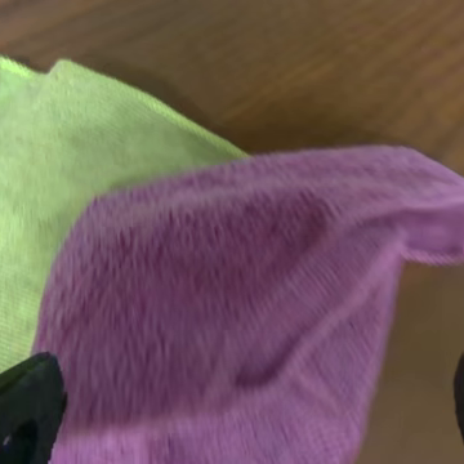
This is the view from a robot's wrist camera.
How far across, left or right, is the purple cloth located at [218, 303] from the jaws?
=> left 11 millimeters
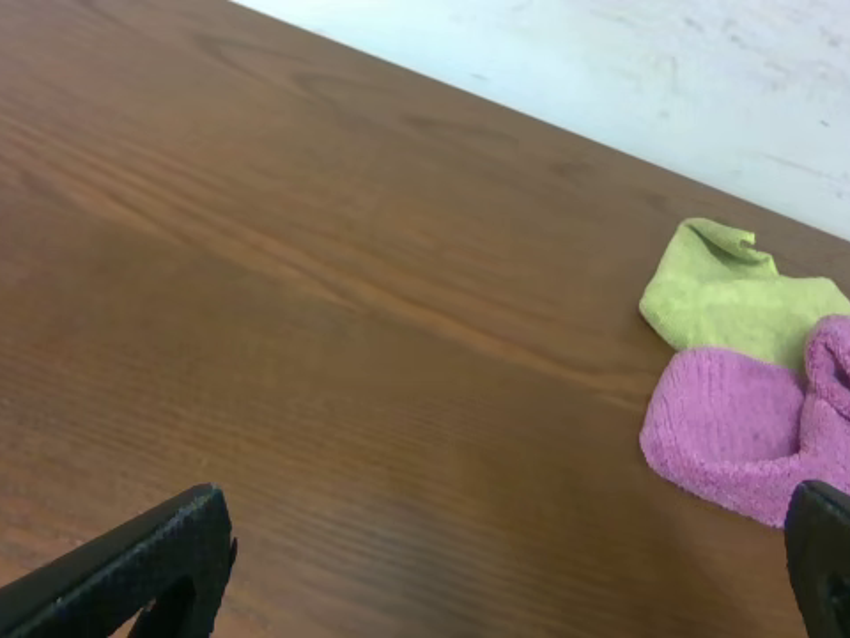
How far across, left or right, is the green cloth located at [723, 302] from the jaws?
=> right 148 millimeters
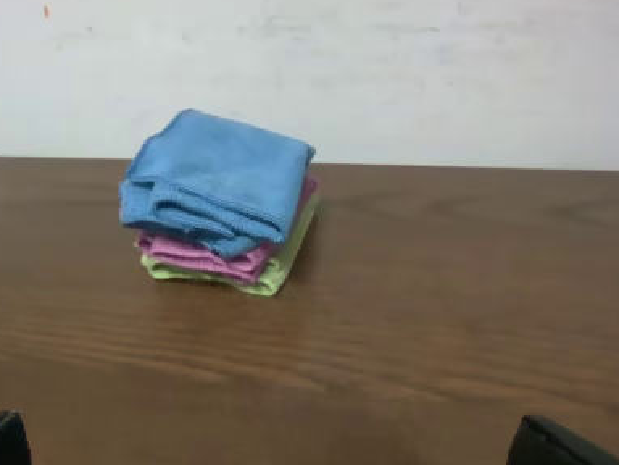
How far across, left or right, is the green cloth located at [268, 284] from the jaws?
=> right 4 millimeters
